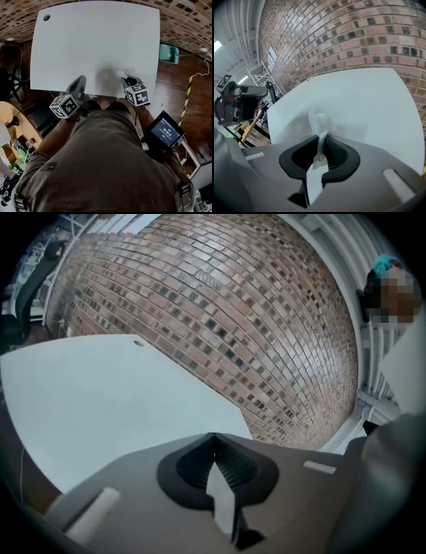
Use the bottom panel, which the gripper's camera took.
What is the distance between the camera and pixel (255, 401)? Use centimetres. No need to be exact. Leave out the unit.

66

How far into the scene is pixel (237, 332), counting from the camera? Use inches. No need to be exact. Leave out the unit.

19

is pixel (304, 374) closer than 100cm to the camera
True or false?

true

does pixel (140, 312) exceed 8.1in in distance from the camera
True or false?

true

